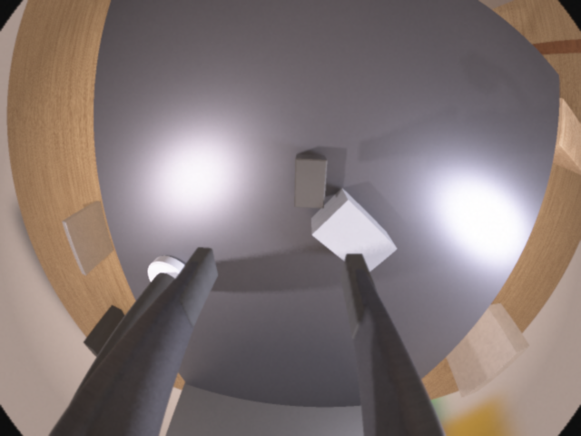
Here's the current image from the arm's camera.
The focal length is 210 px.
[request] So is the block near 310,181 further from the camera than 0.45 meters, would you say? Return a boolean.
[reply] false
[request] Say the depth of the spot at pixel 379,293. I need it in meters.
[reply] 0.309
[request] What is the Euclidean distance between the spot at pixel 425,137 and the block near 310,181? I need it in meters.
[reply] 0.153
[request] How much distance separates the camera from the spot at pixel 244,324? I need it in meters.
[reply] 0.362
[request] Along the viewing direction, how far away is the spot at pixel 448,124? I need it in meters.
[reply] 0.196
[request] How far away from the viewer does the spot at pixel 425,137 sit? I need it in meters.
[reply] 0.207
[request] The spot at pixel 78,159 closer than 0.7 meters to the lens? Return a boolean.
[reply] false
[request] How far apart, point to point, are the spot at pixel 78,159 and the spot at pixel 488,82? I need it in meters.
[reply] 2.196
